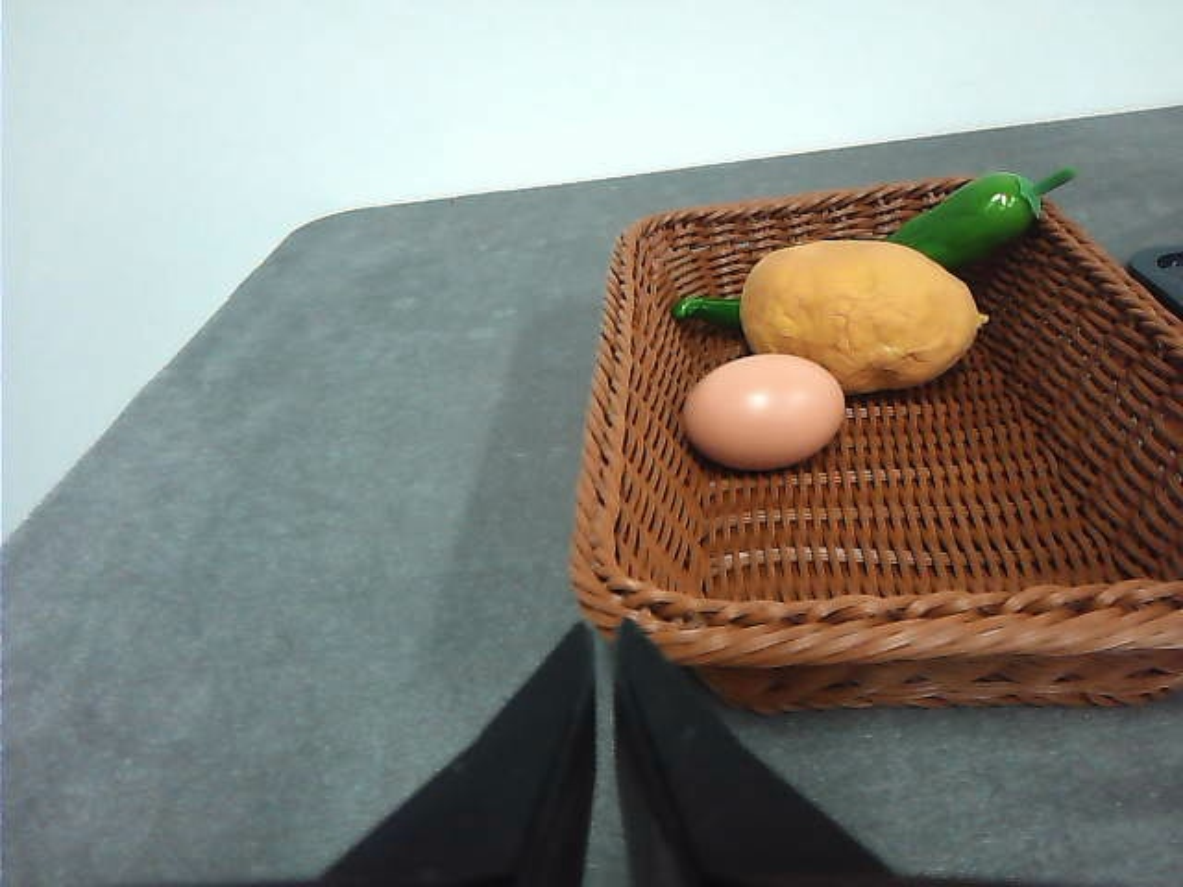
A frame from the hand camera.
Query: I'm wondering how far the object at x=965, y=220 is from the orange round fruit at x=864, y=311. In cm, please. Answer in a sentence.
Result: They're about 8.5 cm apart.
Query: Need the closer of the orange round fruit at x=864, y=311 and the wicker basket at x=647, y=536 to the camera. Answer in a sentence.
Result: That's the wicker basket.
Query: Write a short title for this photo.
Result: Food Items in a Woven Basket
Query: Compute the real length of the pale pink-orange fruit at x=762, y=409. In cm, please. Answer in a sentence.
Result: I'd guess 6.0 cm.
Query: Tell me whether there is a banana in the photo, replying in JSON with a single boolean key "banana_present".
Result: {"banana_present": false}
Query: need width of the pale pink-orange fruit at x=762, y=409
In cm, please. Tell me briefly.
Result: Close to 4.3 cm.
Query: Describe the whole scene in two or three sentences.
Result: A brown woven basket sits on a grey surface, holding a shiny green pepper-like item, a lumpy yellow-tan potato-like item and a smooth pinkish egg. The dark tips of a gripper reach in from the bottom edge, and part of a dark object shows at the right edge. The background is a plain pale wall.
